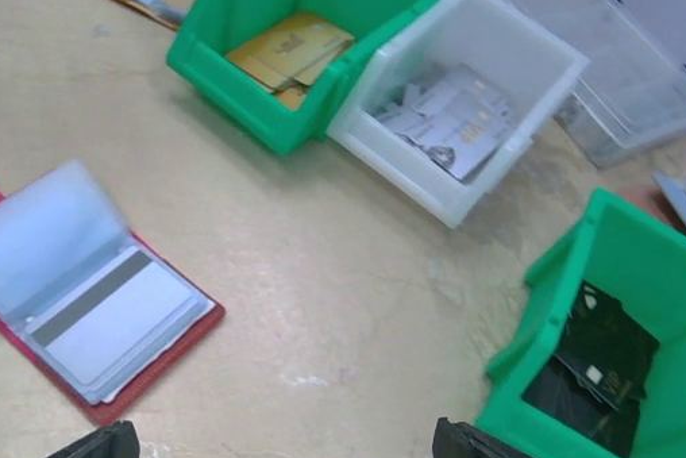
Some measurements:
The arm's lateral step to align the jaws with the card holder at [70, 285] is 5.2in to the left.
Distance from the claw tips to the green bin at [682, 292] is estimated at 14.9in.
Looking down the gripper's axis, the fingertips are behind the card holder at [70, 285] by 6.7in.
